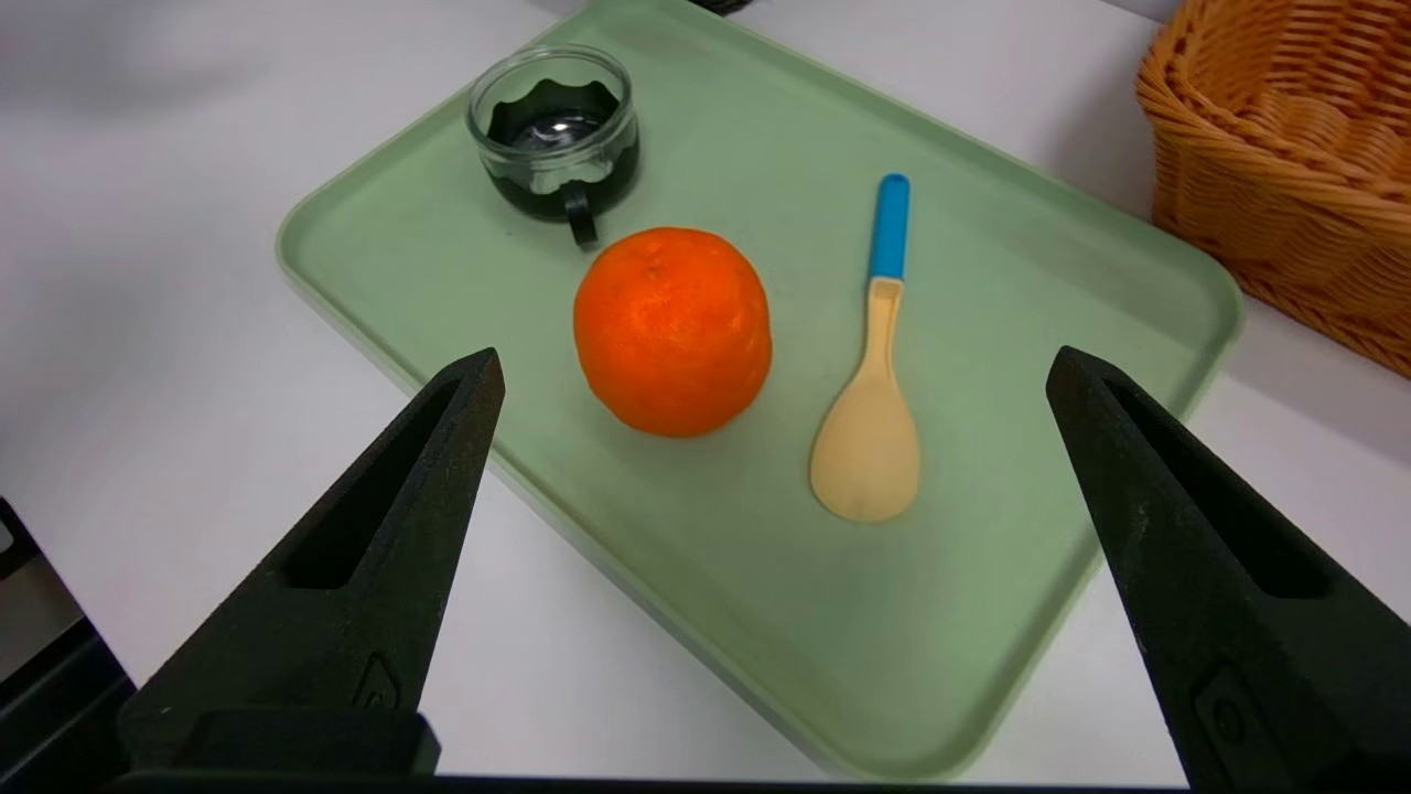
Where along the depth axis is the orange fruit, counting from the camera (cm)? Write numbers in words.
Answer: Twenty-four centimetres.
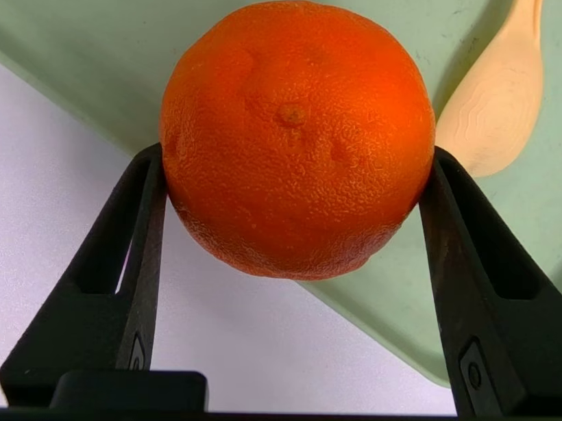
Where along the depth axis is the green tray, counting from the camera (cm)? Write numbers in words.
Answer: Fifteen centimetres.
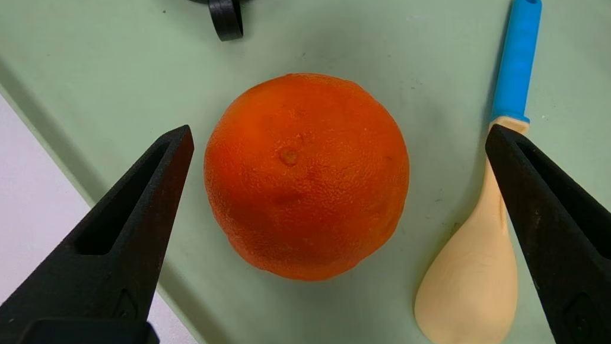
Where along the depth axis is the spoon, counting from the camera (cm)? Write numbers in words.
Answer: Sixteen centimetres.
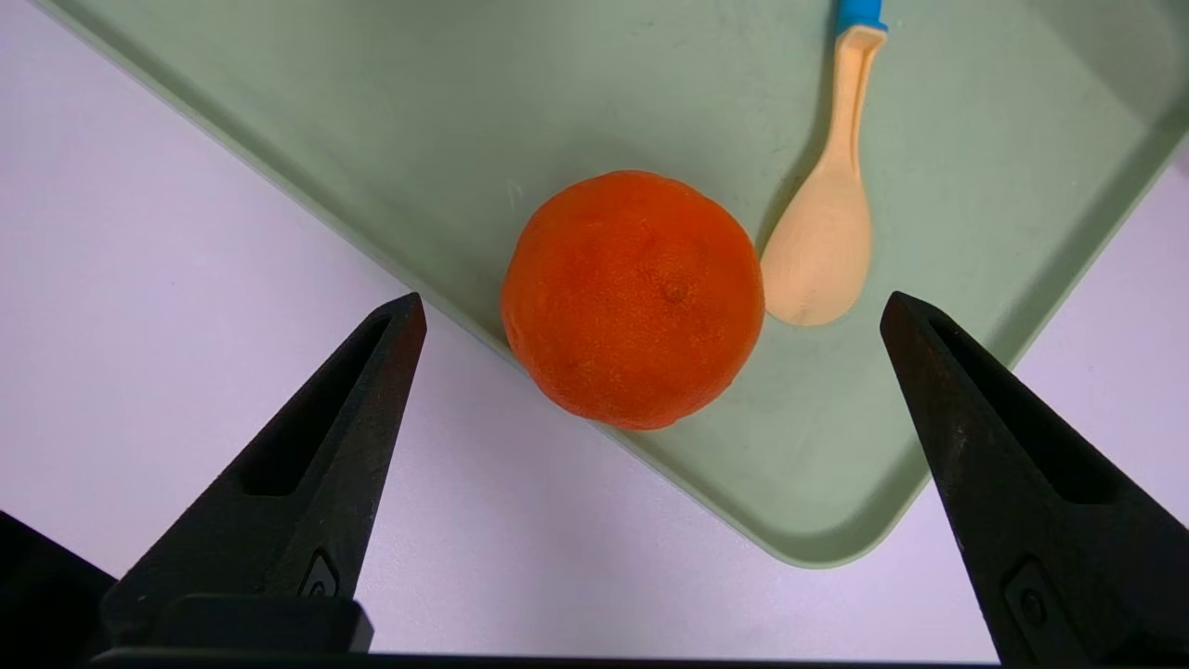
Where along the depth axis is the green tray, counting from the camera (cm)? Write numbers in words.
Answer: Twenty centimetres.
